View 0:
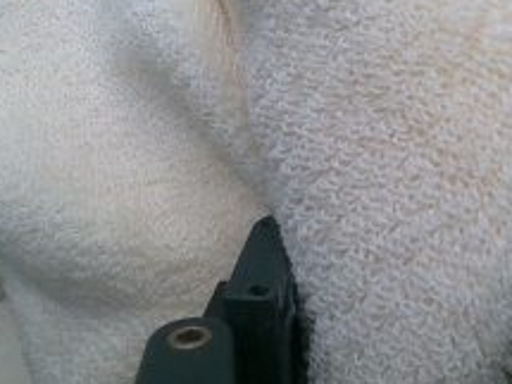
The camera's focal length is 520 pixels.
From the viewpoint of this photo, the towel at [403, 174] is 3.0 inches away.
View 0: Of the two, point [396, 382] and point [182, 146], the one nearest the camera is point [396, 382].
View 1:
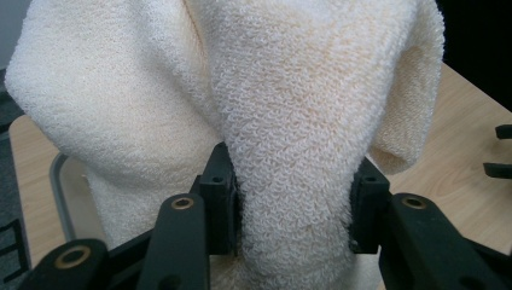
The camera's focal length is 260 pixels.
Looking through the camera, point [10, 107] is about 45.2 inches away.
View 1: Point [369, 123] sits 3.1 inches from the camera.
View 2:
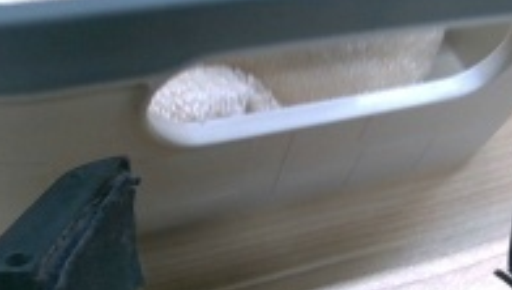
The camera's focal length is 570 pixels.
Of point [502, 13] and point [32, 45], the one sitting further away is point [502, 13].
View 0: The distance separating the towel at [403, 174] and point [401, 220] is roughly 0.3 inches.
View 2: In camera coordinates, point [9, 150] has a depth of 3.8 inches.
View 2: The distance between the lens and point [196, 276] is 6.3 inches.
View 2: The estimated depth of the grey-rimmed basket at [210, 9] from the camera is 3.6 inches.
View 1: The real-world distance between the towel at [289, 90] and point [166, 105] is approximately 1.9 inches.
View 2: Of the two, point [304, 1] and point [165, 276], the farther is point [165, 276].
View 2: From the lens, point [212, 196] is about 6.0 inches away.
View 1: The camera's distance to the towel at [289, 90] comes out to 3.0 inches.
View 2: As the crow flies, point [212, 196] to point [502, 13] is 3.3 inches.
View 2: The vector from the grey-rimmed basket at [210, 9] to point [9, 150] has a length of 1.6 inches.
